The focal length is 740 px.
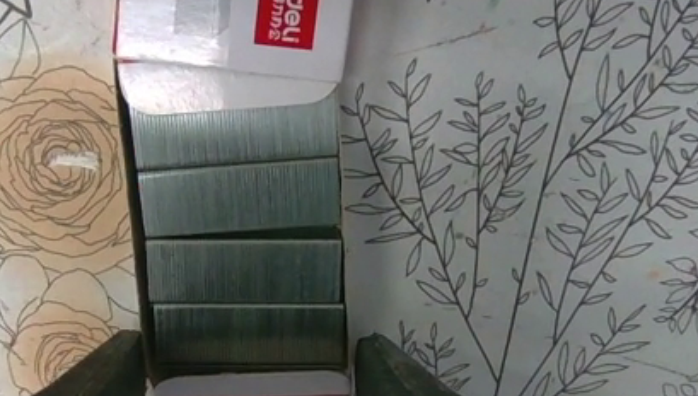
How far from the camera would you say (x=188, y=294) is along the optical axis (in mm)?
134

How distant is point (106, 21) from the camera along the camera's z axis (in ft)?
0.434

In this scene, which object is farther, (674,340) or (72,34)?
(674,340)

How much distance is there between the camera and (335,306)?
0.137 metres

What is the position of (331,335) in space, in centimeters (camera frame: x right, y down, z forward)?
(-0.3, 2.6, 13.8)

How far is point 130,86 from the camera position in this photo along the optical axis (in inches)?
4.87

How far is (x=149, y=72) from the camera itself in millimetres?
123

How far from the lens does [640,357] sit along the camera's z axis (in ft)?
0.519

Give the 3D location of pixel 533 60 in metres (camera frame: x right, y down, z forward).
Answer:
(0.033, -0.025, 0.142)

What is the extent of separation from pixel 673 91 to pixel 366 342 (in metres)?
0.073

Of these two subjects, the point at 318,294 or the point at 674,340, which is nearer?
the point at 318,294

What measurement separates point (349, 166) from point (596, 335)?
0.204 ft

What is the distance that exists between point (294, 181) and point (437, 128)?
3.0cm

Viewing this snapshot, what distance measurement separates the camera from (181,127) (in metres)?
0.126

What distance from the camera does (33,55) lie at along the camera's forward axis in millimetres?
132

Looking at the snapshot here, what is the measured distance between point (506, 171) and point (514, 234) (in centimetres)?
1.3

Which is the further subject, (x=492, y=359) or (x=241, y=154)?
(x=492, y=359)

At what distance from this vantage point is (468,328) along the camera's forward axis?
0.502 feet

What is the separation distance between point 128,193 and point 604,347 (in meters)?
0.101

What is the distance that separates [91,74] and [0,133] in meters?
0.021

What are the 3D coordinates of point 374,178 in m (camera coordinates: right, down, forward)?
(0.004, -0.004, 0.144)
